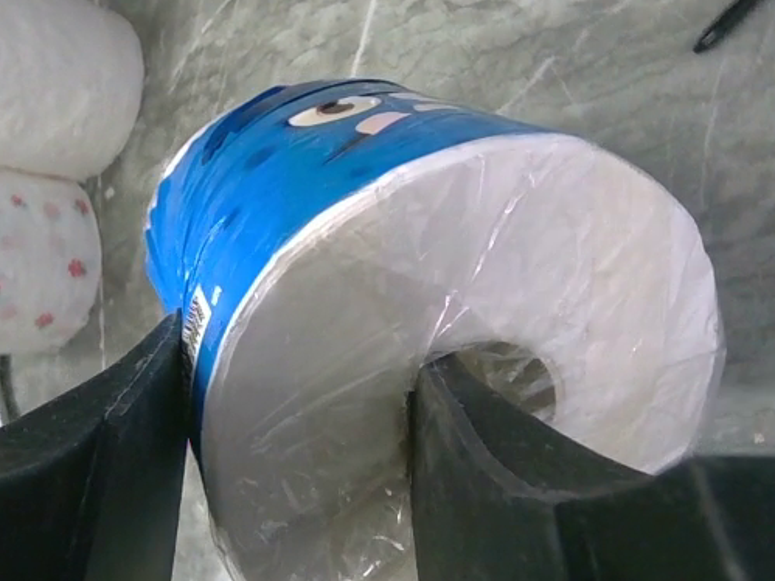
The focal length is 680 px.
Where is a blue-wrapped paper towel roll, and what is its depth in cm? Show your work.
Location: (387, 229)
Edge pixels: (194, 406), (660, 188)
Size in pixels = √((660 − 194)² + (406 − 188)²) = 514 px
True size ≈ 8.8 cm
Depth = focal length × true size / size in pixels = 680 × 8.8 / 514 = 11.6 cm
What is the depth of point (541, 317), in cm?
12.0
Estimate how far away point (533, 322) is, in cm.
12.0
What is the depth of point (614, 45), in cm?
23.5
